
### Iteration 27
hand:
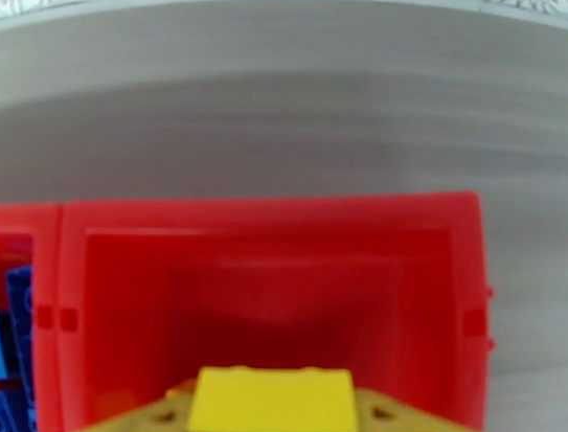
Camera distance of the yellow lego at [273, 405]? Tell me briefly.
That's 8.1cm.
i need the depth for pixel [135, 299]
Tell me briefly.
Depth: 14.7cm.
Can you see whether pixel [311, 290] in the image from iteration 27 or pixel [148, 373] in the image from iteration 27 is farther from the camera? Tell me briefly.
The more distant is pixel [311, 290] in the image from iteration 27.

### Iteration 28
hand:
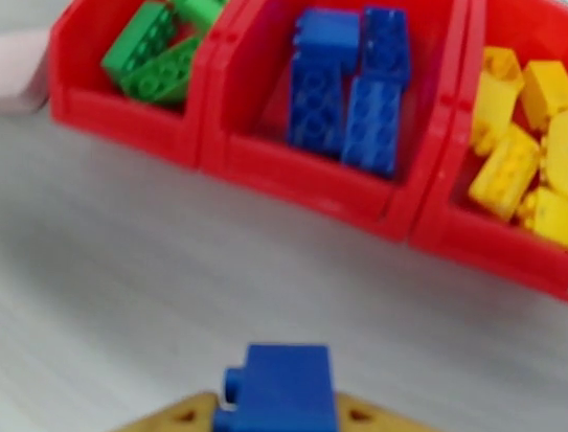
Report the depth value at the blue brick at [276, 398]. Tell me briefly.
7.9cm.

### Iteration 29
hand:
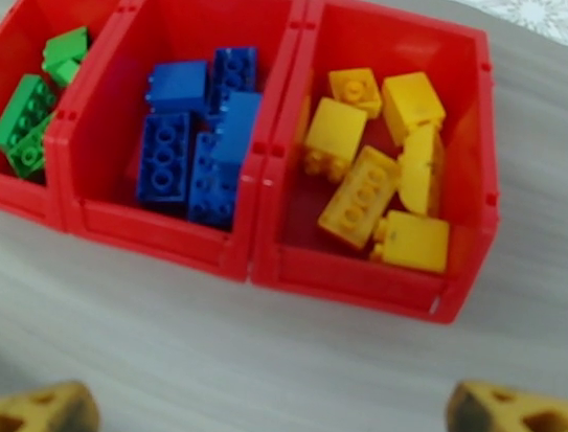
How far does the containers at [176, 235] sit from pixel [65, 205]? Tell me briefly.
Looks like 7.4cm.
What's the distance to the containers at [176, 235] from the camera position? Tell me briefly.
23.9cm or so.

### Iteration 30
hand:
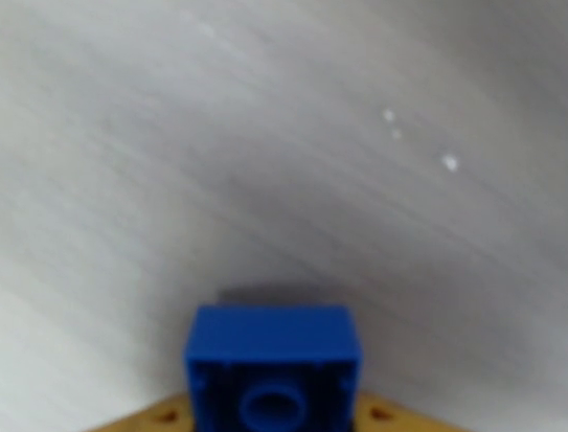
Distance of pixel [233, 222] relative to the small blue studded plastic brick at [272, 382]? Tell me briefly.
I get 3.3cm.
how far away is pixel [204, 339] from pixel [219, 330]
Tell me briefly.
approx 0.4cm
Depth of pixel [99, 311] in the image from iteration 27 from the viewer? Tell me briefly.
Depth: 11.9cm.
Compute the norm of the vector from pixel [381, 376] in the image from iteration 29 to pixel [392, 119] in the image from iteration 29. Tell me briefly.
About 16.9cm, straight-line.
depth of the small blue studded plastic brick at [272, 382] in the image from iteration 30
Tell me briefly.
It's about 7.2cm away.
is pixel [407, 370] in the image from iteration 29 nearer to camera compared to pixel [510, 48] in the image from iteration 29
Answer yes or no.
Yes
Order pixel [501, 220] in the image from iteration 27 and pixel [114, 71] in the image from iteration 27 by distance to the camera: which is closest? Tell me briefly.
The nearer one is pixel [501, 220] in the image from iteration 27.
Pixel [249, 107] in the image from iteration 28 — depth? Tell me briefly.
It's 25.7cm away.
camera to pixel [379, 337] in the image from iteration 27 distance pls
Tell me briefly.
Looks like 17.6cm.
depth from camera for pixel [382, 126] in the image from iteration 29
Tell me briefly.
I'd estimate 30.6cm.
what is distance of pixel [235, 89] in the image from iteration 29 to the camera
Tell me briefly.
Close to 29.2cm.
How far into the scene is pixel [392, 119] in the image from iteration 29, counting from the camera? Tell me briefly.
Looks like 29.0cm.
